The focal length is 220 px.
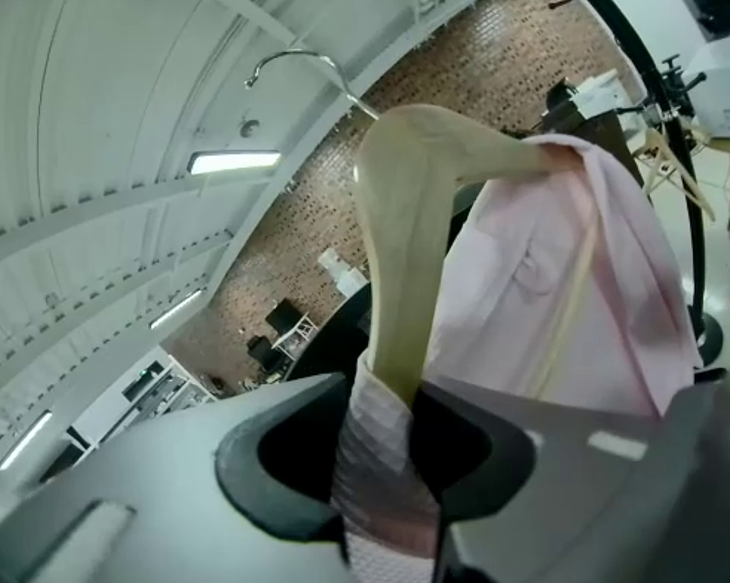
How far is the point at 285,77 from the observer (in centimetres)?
160.7

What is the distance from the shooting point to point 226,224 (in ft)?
11.494

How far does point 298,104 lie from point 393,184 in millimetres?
3152

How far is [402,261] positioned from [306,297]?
4047mm

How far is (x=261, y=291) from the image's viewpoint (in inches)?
165.76

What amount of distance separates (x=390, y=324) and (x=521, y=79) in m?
3.429

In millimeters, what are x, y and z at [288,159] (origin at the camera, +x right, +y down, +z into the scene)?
(-1104, -1849, 2782)

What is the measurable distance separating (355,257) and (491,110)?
2.698 m

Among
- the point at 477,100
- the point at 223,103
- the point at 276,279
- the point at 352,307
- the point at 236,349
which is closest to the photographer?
the point at 352,307

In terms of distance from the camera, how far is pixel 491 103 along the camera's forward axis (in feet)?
6.133

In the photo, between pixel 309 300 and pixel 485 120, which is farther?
pixel 309 300

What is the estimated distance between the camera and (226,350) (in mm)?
5490

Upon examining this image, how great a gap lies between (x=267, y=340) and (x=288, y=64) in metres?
4.567

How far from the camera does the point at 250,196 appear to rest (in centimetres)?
320.2

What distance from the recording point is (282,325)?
410.8cm

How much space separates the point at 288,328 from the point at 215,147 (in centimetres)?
315.0

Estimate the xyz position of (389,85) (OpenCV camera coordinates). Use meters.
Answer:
(0.276, -2.463, 2.040)

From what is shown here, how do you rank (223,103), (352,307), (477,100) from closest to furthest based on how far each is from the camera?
(352,307), (223,103), (477,100)

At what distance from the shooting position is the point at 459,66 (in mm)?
1730

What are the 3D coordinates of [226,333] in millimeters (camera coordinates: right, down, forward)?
(-3530, 1117, 5283)

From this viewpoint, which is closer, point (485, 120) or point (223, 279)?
point (485, 120)

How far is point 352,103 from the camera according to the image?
2.222 metres

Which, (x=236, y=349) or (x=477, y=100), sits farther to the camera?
(x=236, y=349)
